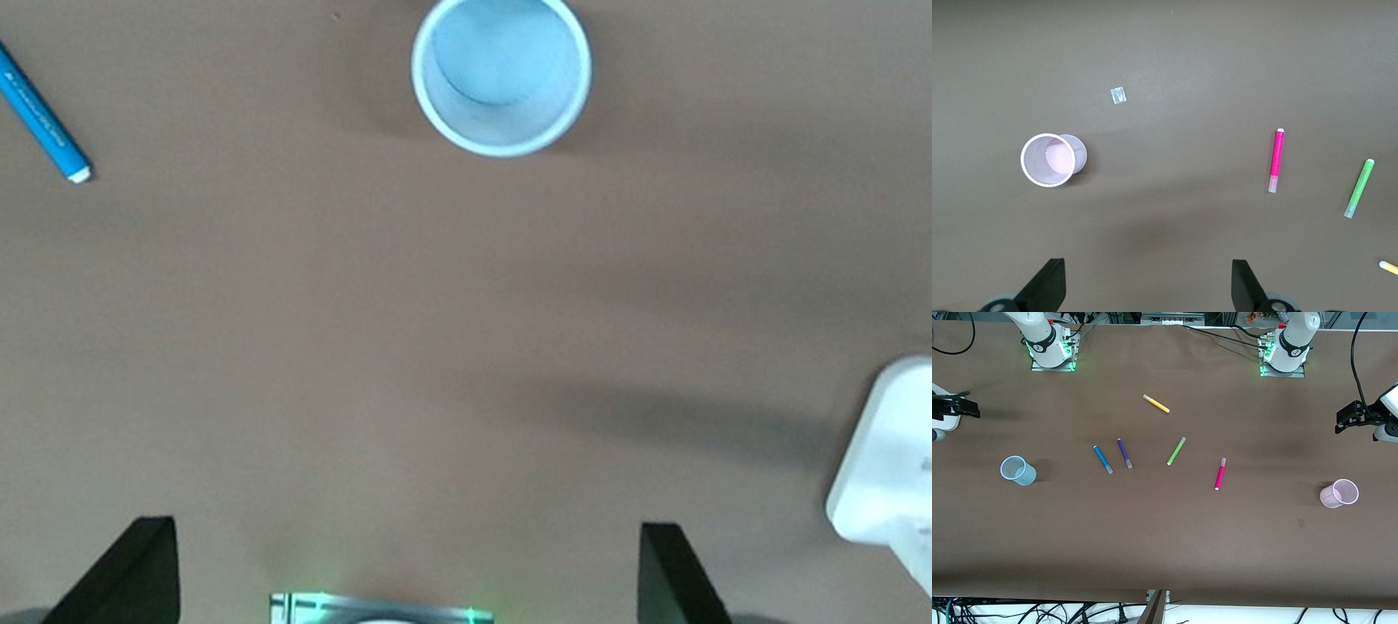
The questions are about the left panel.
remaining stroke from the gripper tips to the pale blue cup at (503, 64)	34.3 cm
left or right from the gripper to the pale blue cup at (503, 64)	right
